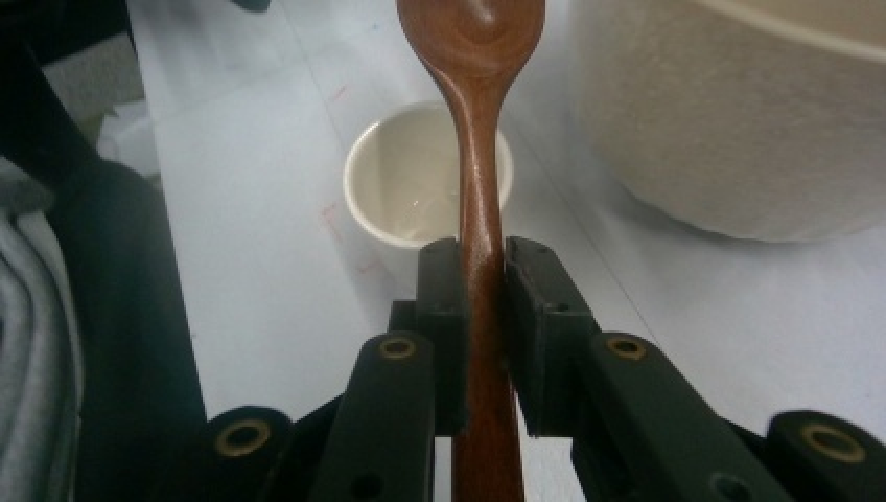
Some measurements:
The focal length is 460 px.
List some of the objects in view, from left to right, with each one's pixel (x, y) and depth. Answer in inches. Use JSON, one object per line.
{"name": "gray cloth", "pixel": [36, 354], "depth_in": 11.0}
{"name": "small white cup", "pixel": [402, 174], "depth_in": 7.9}
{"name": "large beige bowl", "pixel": [765, 120], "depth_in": 5.0}

